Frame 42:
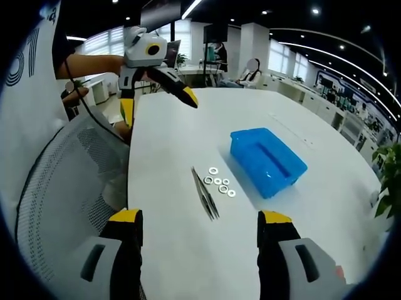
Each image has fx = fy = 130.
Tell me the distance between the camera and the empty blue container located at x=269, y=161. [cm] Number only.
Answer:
30.5
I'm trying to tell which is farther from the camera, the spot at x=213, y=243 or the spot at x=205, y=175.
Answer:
spot at x=205, y=175
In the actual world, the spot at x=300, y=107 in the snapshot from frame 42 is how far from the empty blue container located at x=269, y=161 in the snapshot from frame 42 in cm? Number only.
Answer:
86.9
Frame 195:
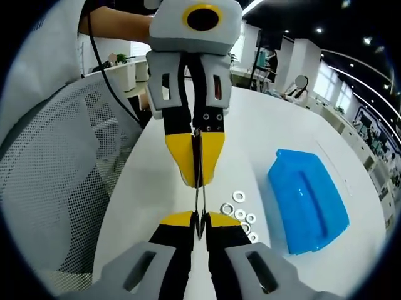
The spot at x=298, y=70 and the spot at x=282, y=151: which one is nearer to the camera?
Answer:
spot at x=282, y=151
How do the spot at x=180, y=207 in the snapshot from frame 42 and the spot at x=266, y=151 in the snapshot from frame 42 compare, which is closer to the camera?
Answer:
spot at x=180, y=207 in the snapshot from frame 42
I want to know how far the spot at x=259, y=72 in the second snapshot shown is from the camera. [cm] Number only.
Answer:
178.5
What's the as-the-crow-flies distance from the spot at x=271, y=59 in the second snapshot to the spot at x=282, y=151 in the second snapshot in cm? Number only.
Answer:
235.6
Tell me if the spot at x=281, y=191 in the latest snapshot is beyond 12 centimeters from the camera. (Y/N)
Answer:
Y
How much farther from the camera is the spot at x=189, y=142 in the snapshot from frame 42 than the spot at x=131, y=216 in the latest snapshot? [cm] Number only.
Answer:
21.7
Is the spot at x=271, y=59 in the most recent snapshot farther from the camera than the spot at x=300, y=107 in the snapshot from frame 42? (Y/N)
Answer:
Y
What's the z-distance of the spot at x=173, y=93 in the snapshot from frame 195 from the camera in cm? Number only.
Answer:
9.9
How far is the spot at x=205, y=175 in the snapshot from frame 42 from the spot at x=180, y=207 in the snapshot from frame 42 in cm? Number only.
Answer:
8.7
